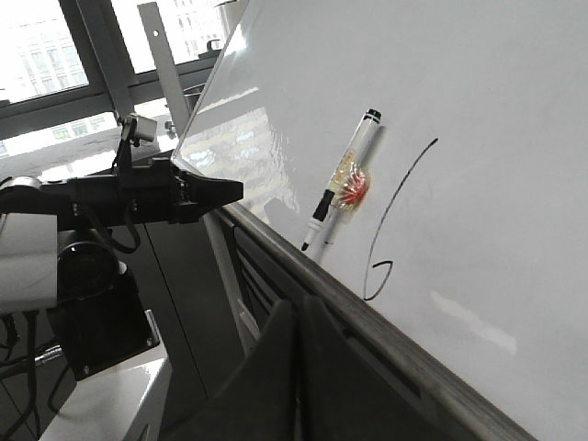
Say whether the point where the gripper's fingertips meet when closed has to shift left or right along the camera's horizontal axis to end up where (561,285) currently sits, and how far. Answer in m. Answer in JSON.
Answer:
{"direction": "right", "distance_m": 0.139}

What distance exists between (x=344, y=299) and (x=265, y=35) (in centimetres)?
51.6

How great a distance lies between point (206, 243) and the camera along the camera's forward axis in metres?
1.106

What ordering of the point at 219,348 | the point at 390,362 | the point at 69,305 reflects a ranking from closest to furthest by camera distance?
the point at 390,362 < the point at 69,305 < the point at 219,348

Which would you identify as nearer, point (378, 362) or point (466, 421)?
point (466, 421)

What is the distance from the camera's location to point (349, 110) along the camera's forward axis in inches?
18.04

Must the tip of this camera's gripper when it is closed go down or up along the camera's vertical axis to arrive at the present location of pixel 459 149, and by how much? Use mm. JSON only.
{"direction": "up", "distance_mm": 76}

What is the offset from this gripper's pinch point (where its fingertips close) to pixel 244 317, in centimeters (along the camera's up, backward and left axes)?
(-23.0, -99.1, 13.1)

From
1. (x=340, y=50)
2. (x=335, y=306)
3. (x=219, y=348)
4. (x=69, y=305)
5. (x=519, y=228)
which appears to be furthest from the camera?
(x=219, y=348)

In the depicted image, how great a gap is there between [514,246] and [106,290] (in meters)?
0.387

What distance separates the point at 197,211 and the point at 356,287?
21.1 centimetres

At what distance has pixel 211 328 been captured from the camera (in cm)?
121.3

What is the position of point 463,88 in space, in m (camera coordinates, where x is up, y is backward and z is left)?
(0.093, -0.344, -0.126)

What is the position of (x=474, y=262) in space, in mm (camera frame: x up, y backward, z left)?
(-32, -285, -112)

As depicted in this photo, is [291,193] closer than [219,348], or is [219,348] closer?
[291,193]

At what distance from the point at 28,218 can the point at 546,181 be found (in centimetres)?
41.5

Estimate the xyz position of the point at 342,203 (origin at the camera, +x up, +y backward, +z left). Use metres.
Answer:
(0.007, -0.401, -0.040)

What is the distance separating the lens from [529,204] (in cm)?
27.0

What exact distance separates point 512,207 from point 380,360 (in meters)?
0.136

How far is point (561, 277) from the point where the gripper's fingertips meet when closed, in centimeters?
18.7

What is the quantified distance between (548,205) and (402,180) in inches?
4.73

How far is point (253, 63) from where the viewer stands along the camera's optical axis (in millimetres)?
733

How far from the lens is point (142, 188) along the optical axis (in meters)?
0.442

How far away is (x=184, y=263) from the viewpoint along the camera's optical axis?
3.632 feet

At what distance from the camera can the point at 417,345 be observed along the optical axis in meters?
0.297

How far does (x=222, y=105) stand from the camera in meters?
0.794

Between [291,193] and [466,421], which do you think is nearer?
[466,421]
